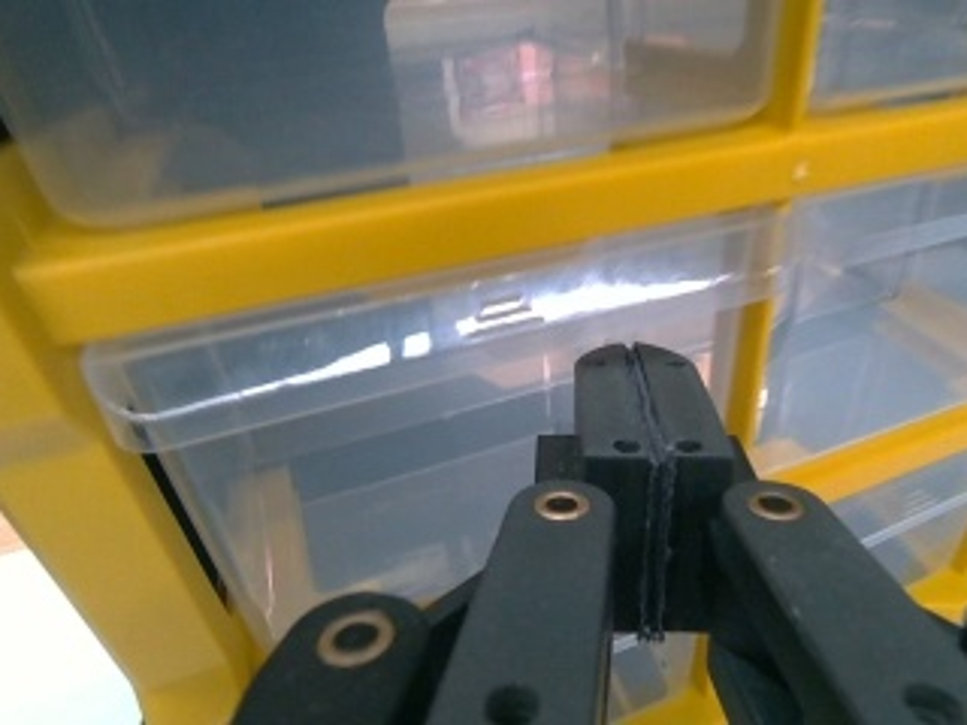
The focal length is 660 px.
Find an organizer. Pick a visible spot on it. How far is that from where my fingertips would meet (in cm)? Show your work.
Where the fingertips would meet: pixel (619, 406), depth: about 11.4 cm
Organizer: pixel (200, 107), depth: about 8.6 cm
Forward = object depth - fingertip depth = 8.6 - 11.4 = -2.8 cm
Right of the fingertips: about -5.8 cm
Down from the fingertips: about -4.1 cm
Total distance = sqrt(forward^2 + right^2 + down^2) = sqrt((-2.8)^2 + (-5.8)^2 + (-4.1)^2) = 7.6 cm
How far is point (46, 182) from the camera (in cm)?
8.4
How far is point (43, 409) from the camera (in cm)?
8.4
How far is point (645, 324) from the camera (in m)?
0.110
